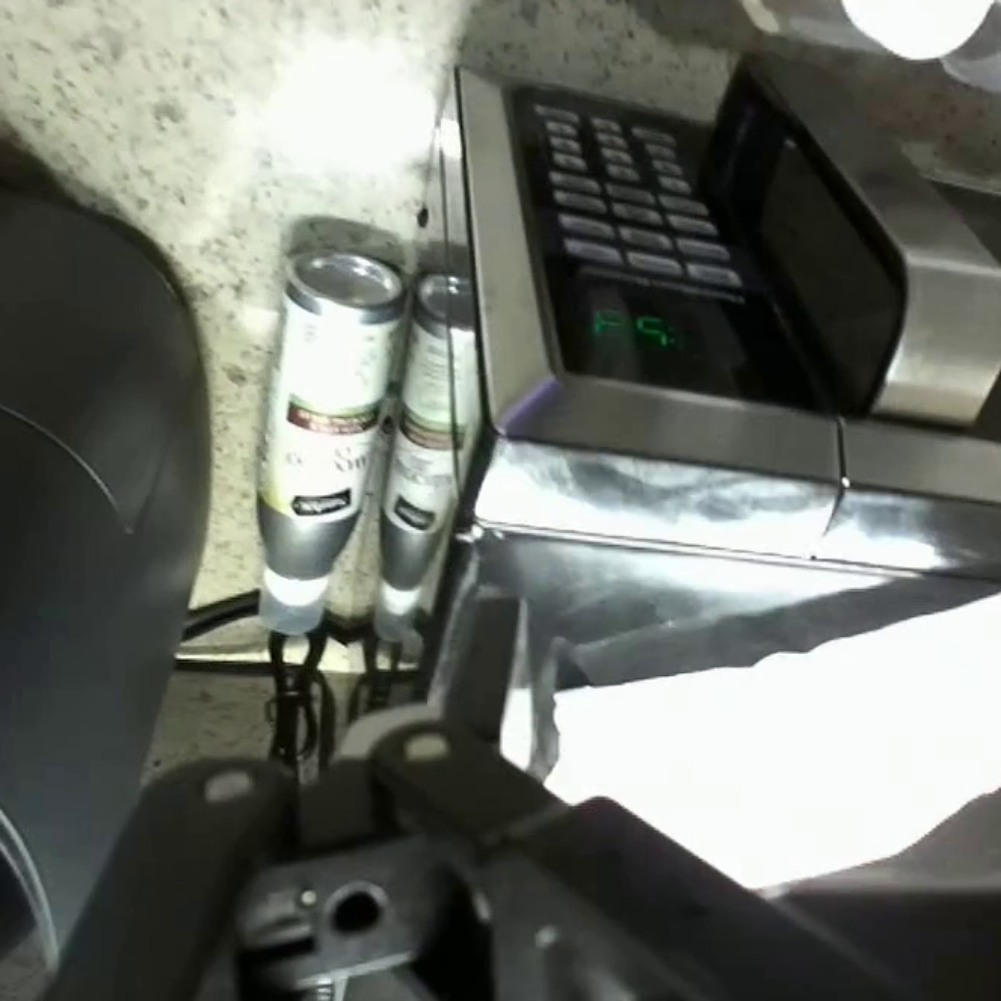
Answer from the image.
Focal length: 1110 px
The can at (319, 426) and the thing at (819, 728): which of them is farther from the lens? Answer: the can
In the real world, how wide is the can at (319, 426)? Measure in inches. Answer: Maybe 2.1 inches.
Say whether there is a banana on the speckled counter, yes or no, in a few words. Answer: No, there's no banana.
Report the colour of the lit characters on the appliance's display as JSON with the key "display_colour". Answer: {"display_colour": "green"}
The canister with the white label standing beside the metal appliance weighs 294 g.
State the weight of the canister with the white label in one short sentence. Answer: The canister weighs 294 g.
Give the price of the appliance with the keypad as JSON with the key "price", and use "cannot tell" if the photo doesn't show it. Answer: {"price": "cannot tell"}
